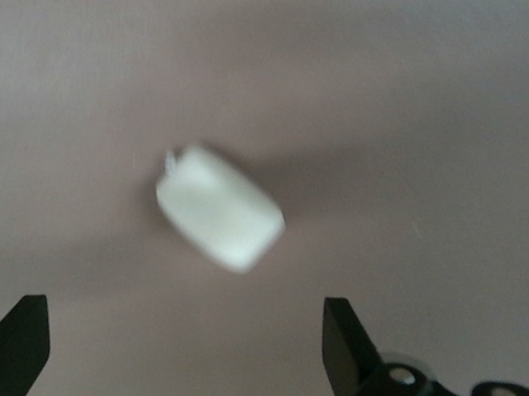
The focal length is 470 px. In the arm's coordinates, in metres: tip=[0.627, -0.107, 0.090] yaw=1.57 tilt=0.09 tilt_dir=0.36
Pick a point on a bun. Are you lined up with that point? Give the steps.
Bun: at (222, 206)
Where the gripper would land: (190, 227)
Gap right in the picture ≈ 0.017 m
Gap up in the picture ≈ 0.021 m
Picture right, in the arm's axes = (cos(yaw), sin(yaw)) = (cos(1.57), sin(1.57)) = (0.001, 1.000)
Picture up, in the arm's axes = (-sin(yaw), cos(yaw)) = (-1.000, 0.001)
Move = gap right · picture right + gap up · picture up = 0.017 · (0.001, 1.000) + 0.021 · (-1.000, 0.001) = (-0.021, 0.017) m
New position = tip + move = (0.627, -0.107) + (-0.021, 0.017) = (0.606, -0.090) m
Length of the move = √((-0.021)² + 0.017²) = 0.027 m
Lined up (within 0.02 m)? 0.027 ≥ 0.02, so no
